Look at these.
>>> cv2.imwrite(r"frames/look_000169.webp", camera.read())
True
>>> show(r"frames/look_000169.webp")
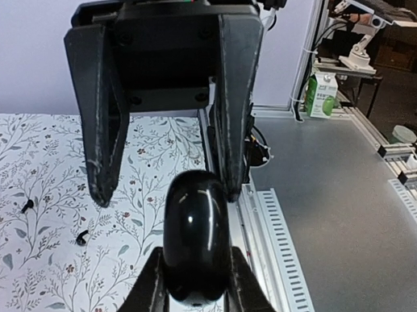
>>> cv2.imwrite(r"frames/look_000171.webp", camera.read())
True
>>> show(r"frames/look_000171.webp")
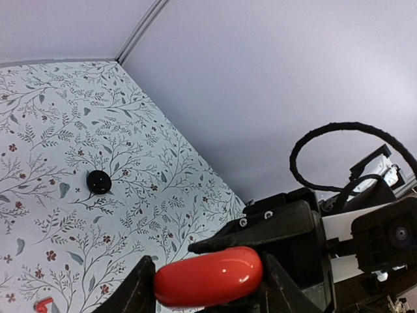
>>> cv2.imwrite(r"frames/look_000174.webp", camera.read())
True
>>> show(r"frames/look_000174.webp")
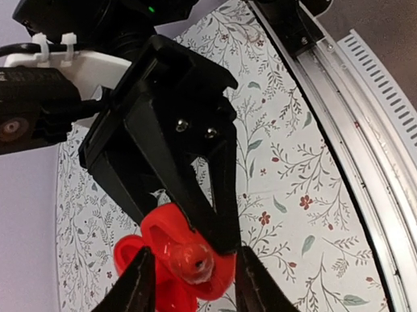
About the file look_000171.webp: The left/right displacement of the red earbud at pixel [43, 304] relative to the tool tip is 8.6 inches left.
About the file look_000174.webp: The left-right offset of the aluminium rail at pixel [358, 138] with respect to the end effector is 8.6 inches right.
